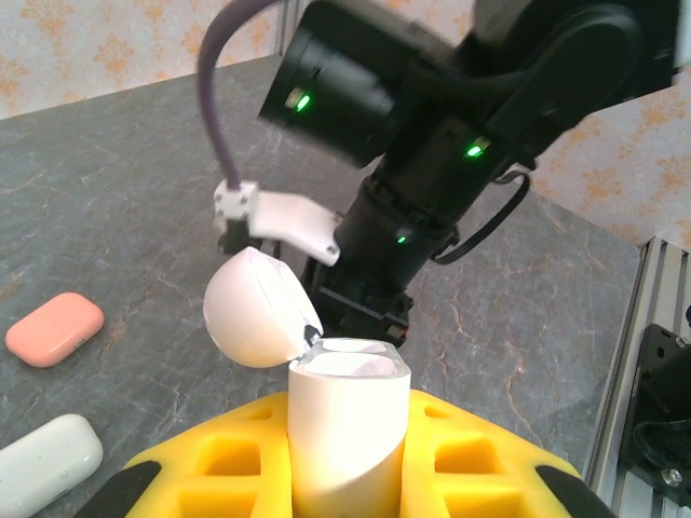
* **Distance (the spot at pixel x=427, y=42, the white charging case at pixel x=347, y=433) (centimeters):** 18.2
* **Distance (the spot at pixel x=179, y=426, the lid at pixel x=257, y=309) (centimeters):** 27.9
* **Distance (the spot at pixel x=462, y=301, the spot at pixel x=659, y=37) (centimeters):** 31.7
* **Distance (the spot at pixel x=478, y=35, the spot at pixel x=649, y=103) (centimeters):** 51.0
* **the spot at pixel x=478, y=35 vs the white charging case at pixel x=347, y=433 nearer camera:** white charging case at pixel x=347, y=433
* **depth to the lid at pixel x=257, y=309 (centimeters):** 6.6
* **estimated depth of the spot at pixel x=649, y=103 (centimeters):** 55.6
